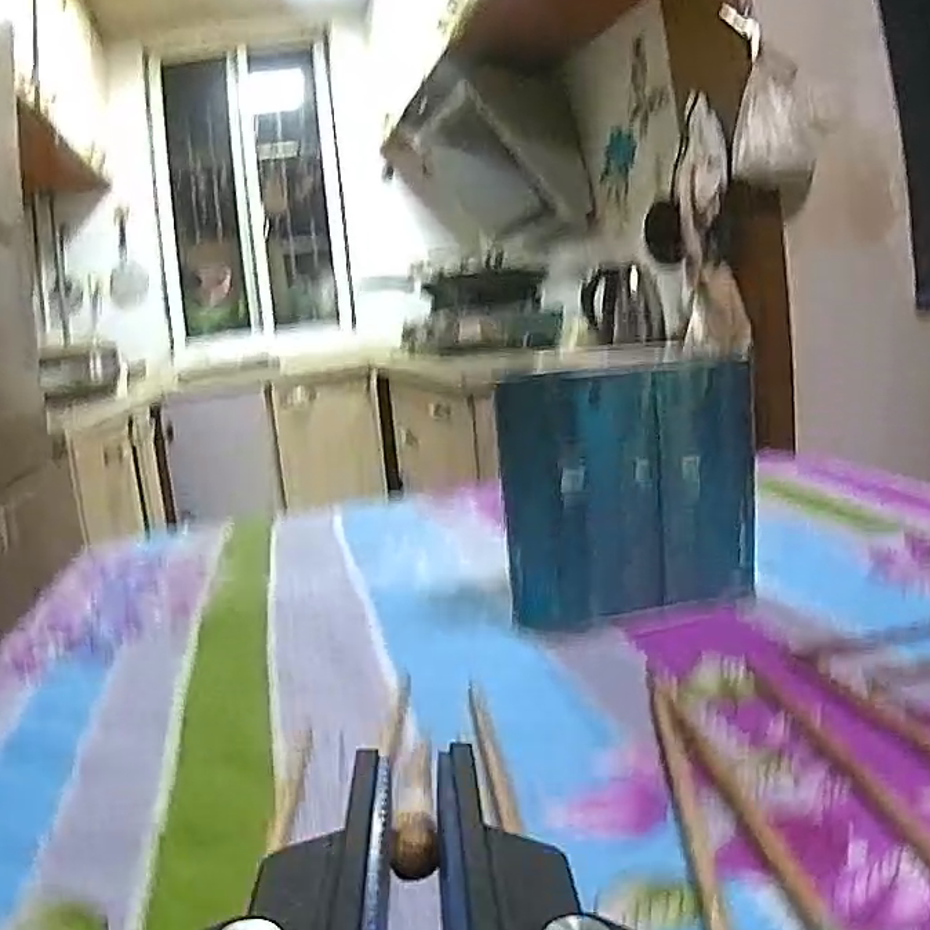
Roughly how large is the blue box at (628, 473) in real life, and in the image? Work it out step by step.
Actual span ~ 12.9 cm
Edge pixels: (620, 364), (638, 610)
Apparent span = sqrt((638 - 620)**2 + (610 - 364)**2) = 247 px
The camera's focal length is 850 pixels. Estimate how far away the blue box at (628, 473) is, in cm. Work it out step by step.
Depth = focal length * actual span / apparent span = 850 * 12.9 / 247 = 44.4 cm
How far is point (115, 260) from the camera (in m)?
3.143
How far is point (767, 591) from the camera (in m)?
0.490
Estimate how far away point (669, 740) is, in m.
0.334
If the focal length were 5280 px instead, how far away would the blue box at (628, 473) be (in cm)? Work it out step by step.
Depth = focal length * actual span / apparent span = 5280 * 12.9 / 247 = 275.8 cm
